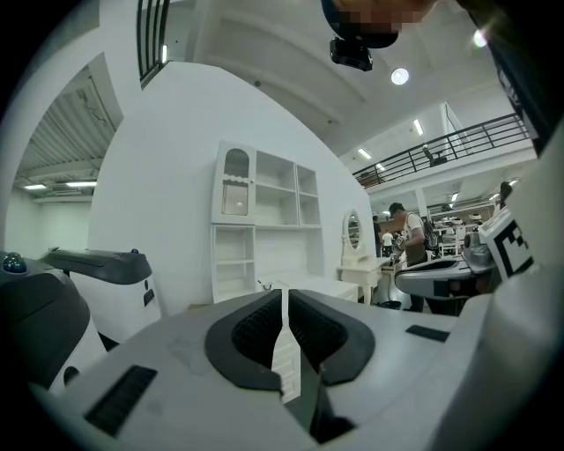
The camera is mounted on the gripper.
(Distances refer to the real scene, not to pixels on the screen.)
Input: How much distance lies between point (x=165, y=170) and point (x=332, y=263), point to point?
Output: approx. 200.2cm
Input: How much distance lies between point (x=259, y=286) and point (x=234, y=118), point to point?
Output: approx. 164.8cm
Input: How much distance lies between point (x=314, y=104) and point (x=199, y=140), point to point?
Output: approx. 432.9cm
